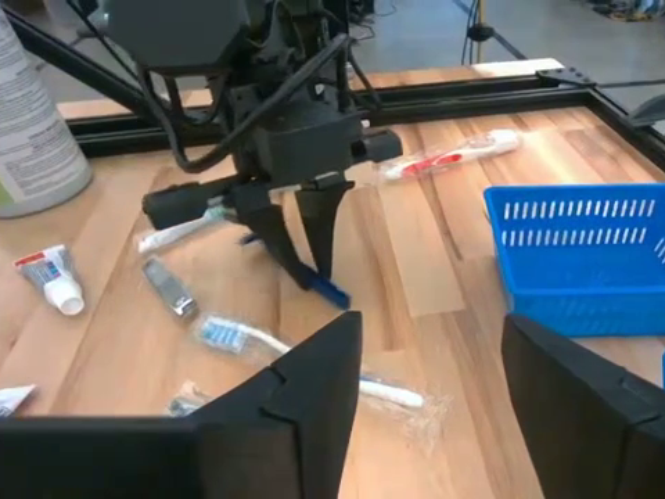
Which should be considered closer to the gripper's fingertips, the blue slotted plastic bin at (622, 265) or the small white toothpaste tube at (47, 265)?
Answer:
the blue slotted plastic bin
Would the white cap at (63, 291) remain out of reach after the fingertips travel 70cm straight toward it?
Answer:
no
